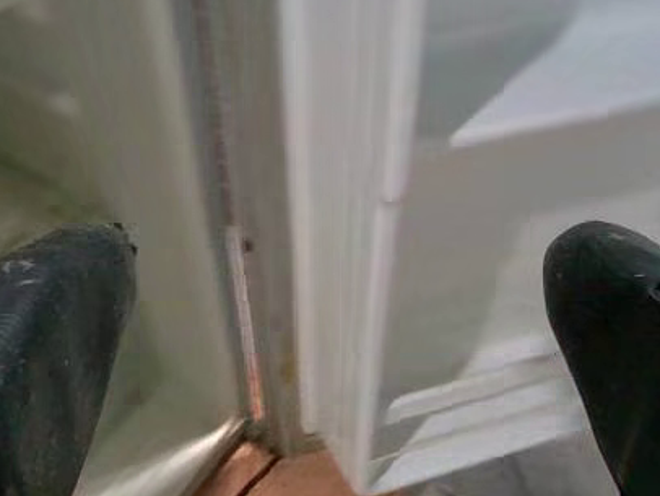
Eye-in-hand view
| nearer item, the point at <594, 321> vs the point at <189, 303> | the point at <594, 321> |
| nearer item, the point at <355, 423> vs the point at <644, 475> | the point at <644, 475> |
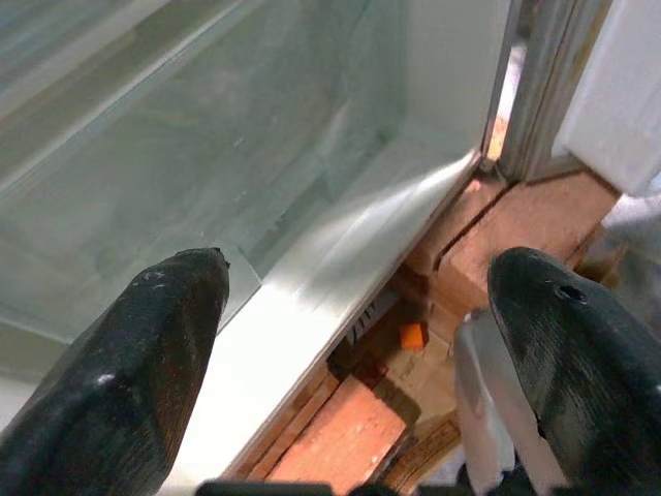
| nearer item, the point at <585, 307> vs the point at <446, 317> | the point at <585, 307> |
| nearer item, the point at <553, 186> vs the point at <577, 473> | the point at <577, 473> |
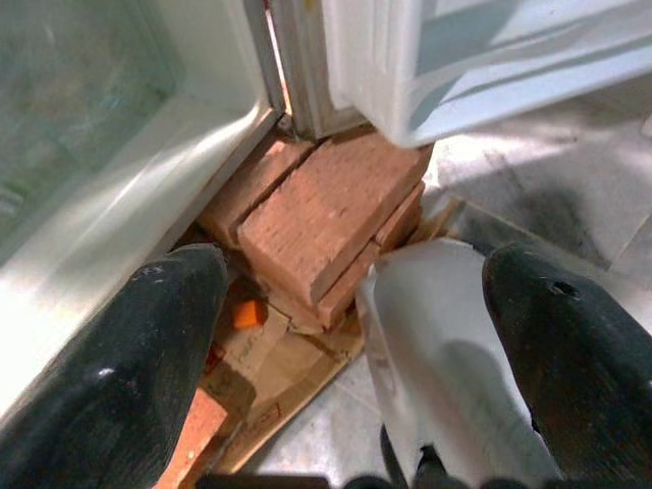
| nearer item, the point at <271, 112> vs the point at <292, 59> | the point at <292, 59> |
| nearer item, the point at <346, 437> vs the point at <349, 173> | the point at <349, 173> |
